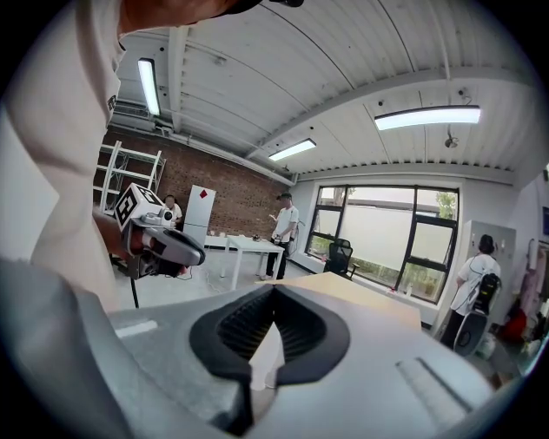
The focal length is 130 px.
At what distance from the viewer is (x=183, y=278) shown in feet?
5.985

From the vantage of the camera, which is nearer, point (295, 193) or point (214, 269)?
point (214, 269)

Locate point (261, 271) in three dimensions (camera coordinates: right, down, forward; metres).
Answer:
(-0.297, 1.248, 2.972)

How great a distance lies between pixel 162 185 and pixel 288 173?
13.655 feet

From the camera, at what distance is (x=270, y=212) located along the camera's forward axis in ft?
15.552

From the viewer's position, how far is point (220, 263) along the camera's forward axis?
2.876 meters

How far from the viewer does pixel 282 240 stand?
254.2 centimetres

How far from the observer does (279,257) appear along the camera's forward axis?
238.3 centimetres

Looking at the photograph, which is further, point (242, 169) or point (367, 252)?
point (242, 169)

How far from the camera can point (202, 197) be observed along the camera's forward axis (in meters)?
2.829

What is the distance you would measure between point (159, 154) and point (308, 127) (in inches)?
123.56

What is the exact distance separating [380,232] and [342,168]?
1.983 meters

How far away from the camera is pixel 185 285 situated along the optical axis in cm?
168.4

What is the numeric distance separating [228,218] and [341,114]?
376.6 cm

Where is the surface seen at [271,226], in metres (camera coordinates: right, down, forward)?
(-0.113, 0.243, 4.852)

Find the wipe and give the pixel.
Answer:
(265,356)

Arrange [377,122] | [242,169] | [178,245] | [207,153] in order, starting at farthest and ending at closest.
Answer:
[242,169] → [207,153] → [377,122] → [178,245]

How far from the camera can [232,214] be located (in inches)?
156.16
